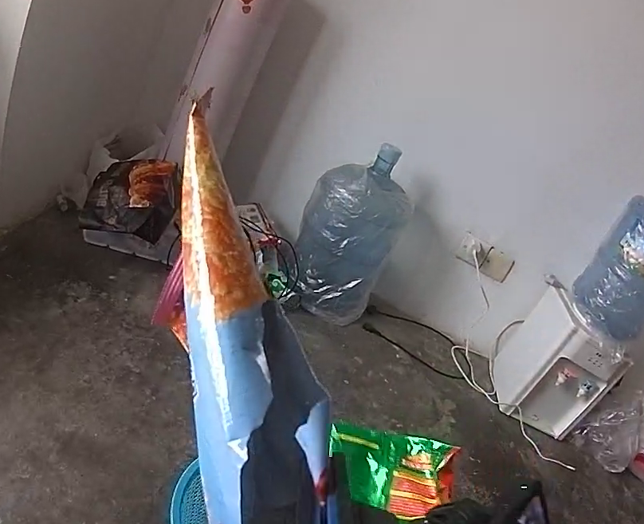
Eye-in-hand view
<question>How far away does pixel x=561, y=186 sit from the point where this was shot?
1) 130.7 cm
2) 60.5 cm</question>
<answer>1</answer>
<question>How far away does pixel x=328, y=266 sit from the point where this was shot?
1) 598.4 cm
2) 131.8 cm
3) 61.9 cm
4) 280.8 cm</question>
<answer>2</answer>
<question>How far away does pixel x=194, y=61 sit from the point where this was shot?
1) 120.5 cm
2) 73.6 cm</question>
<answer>1</answer>
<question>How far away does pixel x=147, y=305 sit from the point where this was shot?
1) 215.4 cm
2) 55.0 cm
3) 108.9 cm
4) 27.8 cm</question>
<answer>3</answer>
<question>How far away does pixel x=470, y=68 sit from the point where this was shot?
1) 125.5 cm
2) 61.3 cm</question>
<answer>1</answer>
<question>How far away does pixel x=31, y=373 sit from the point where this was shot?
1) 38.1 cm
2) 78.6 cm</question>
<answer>2</answer>
